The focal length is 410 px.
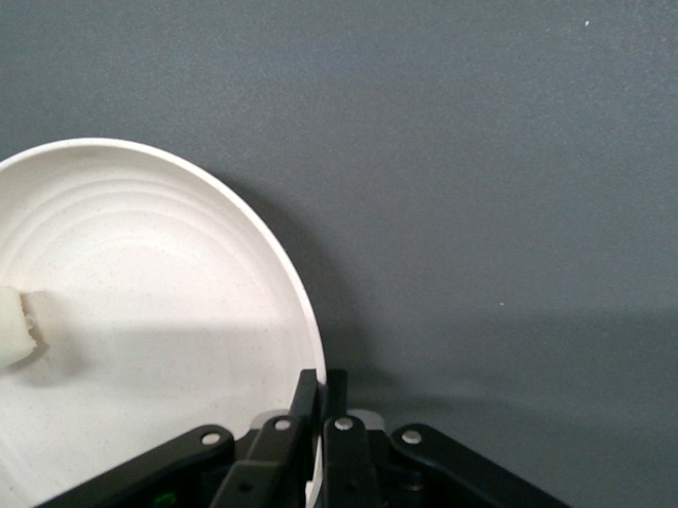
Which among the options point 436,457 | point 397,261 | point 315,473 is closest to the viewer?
point 436,457

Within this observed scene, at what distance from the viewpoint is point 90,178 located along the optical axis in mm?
165

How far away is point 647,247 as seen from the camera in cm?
15.5

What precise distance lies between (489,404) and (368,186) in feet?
0.340

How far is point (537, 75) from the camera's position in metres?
0.154

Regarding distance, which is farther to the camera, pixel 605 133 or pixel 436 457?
pixel 605 133

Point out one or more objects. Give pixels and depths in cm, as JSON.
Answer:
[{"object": "plate", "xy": [160, 319], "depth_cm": 17.8}, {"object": "bun", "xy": [16, 329], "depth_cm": 17.9}]

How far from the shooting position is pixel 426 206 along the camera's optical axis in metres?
0.165

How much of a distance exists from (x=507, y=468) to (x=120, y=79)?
237 millimetres

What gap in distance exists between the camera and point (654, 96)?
0.149m

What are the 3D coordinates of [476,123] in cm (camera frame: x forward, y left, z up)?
(15.9, -5.2, 5.2)

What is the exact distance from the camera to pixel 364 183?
0.168 metres

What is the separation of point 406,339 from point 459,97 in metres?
0.099

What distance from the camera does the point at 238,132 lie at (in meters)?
0.173

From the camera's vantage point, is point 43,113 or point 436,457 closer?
point 436,457

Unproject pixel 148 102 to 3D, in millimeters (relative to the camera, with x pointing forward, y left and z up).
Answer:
(178, 84, 67)

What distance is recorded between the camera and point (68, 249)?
176 millimetres

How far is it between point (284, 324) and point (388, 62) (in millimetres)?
112
